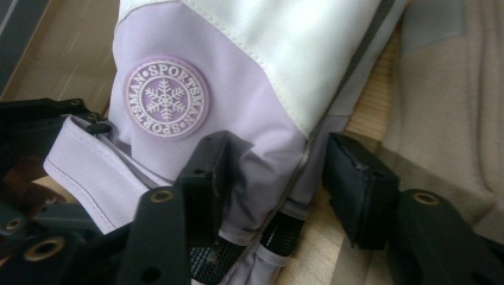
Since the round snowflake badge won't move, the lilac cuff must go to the left in the image to meet it.
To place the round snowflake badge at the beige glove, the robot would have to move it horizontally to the right in the image.
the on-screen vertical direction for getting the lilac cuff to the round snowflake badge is up
